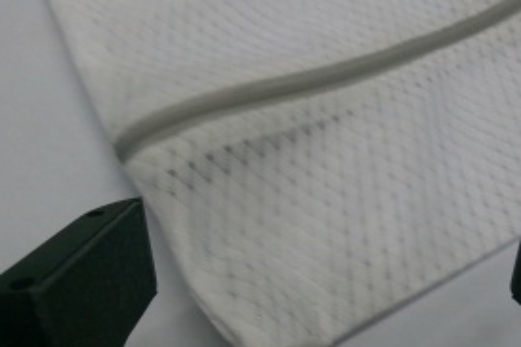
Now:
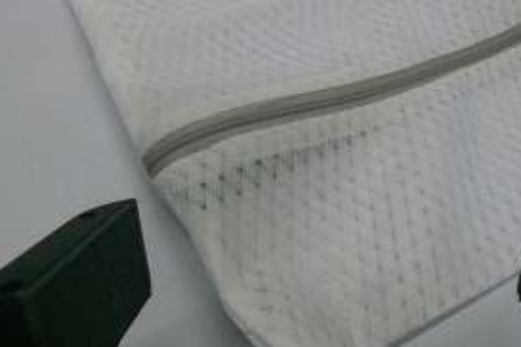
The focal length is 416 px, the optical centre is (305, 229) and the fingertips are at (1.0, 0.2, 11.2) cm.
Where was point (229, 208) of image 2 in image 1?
[199, 195]
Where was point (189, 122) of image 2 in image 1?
[159, 109]
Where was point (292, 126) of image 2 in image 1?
[264, 112]
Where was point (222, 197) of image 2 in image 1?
[191, 184]
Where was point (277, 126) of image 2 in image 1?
[248, 112]
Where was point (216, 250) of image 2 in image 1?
[185, 237]
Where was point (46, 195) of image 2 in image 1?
[20, 185]
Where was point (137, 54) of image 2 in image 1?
[109, 38]
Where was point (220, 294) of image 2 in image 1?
[187, 280]
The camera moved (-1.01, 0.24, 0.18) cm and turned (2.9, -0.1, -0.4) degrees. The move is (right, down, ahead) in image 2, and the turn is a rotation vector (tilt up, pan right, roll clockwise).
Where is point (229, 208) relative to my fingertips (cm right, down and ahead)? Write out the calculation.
Same point in image 1: (199, 195)
Lens distortion: small
Without the rotation = (199, 195) rotated by (-2.9, 0.1, 0.4) degrees = (200, 215)
Disparity in x = 200 − 229 = -29 px
Pixels from centre = 200 − 305 = -105 px
Depth = (focal length × move right − pixels from centre × move ahead) / disparity = (416 × (-1.01) − (-105) × 0.18) / (-29) = (-420.16 − (-18.9)) / (-29) = -401.26 / (-29) = 13.8 cm
Right of the camera = (x − centre x) × depth / focal length = (229 − 305) × 13.8 / 416 = -2.5 cm
Down from the camera = (y − centre y) × depth / focal length = (208 − 229) × 13.8 / 416 = -0.7 cm
Offset = (right, down, depth) − fingertips = (-2.5, -0.7, 13.8) − (1.0, 0.2, 11.2) = (-3.5, -0.9, 2.6) cm
Would closing now pinch that exact spot? no
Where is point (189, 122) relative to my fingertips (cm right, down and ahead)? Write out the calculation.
Same point in image 1: (159, 109)
Lens distortion: small
Without the rotation = (159, 109) rotated by (-2.9, 0.1, 0.4) degrees = (162, 131)
Disparity in x = 162 − 189 = -27 px
Pixels from centre = 162 − 305 = -143 px
Depth = (focal length × move right − pixels from centre × move ahead) / disparity = (416 × (-1.01) − (-143) × 0.18) / (-27) = (-420.16 − (-25.74)) / (-27) = -394.42 / (-27) = 14.6 cm
Right of the camera = (x − centre x) × depth / focal length = (189 − 305) × 14.6 / 416 = -4.1 cm
Down from the camera = (y − centre y) × depth / focal length = (122 − 229) × 14.6 / 416 = -3.8 cm
Offset = (right, down, depth) − fingertips = (-4.1, -3.8, 14.6) − (1.0, 0.2, 11.2) = (-5.1, -4.0, 3.4) cm
Would closing now pinch that exact spot? no
